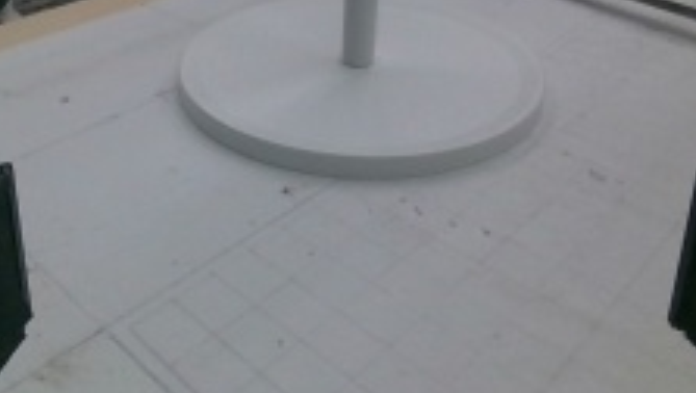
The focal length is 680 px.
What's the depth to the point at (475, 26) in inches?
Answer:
Approximately 17.6 in.
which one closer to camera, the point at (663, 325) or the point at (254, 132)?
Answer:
Going with the point at (663, 325).
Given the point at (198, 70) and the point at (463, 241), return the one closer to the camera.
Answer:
That's the point at (463, 241).
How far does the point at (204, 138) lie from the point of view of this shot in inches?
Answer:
13.6 in from the camera.
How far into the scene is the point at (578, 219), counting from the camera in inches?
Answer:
Depth: 12.0 in.
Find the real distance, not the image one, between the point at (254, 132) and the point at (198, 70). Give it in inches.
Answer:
Around 3.0 in, point to point.
